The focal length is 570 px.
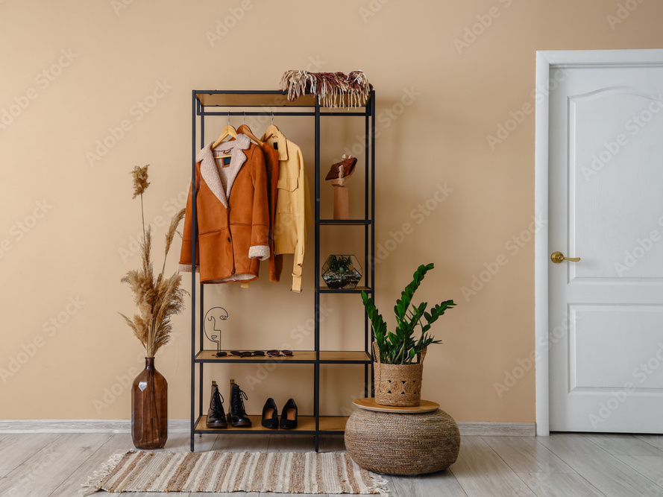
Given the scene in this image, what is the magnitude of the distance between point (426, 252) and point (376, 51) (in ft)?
3.66

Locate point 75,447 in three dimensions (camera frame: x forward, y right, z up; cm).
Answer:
(274, -125, -97)

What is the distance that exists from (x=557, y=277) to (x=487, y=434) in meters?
0.92

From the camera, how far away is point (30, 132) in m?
3.03

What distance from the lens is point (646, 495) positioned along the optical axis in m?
2.16

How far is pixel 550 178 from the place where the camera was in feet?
10.1

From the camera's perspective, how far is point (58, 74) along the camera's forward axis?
3.04m

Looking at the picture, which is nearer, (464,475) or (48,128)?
(464,475)

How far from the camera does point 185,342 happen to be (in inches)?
120

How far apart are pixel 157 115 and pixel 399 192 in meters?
1.37

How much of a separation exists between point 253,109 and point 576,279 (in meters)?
1.97

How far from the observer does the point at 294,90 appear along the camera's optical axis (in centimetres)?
270

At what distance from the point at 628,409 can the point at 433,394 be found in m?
1.03

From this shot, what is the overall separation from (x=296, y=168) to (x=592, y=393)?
6.45 feet

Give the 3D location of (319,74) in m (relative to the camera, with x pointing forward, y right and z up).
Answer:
(2.72, -0.06, 0.84)

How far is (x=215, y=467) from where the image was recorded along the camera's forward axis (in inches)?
96.0

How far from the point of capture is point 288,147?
9.12ft

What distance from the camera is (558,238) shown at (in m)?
3.07

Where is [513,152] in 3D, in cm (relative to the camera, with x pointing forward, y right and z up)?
(306, 98, 52)

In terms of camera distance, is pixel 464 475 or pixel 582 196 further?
pixel 582 196

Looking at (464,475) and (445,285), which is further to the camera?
(445,285)
